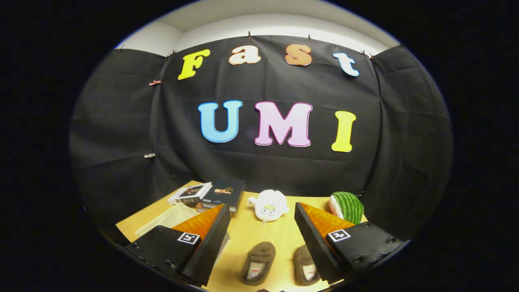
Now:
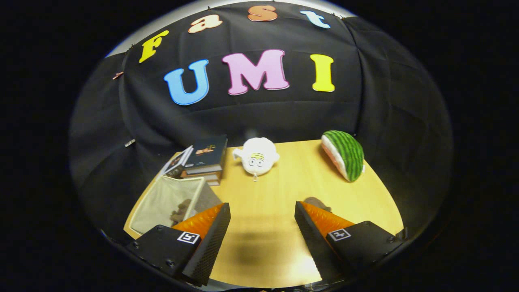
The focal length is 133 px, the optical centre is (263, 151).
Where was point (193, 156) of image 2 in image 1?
[211, 193]
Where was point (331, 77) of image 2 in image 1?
[350, 136]
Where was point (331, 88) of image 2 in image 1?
[349, 148]
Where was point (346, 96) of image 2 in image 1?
[361, 155]
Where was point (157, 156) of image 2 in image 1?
[172, 177]
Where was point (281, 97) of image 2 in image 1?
[300, 154]
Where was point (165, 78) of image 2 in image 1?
[199, 107]
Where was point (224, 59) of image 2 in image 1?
[256, 105]
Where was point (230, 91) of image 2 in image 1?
[256, 141]
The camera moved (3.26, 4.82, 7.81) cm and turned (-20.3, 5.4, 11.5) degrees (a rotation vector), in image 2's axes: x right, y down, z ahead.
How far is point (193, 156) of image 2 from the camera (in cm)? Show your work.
Match in image 1: (211, 193)
Lens distortion: too large to triangulate
Depth by eye ≈ 52.1 cm
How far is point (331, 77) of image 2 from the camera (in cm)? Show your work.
Match in image 1: (350, 136)
Lens distortion: too large to triangulate
Depth by eye ≈ 64.4 cm
